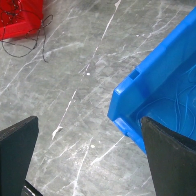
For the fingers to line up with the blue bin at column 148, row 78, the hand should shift 7.5 centimeters to the right.
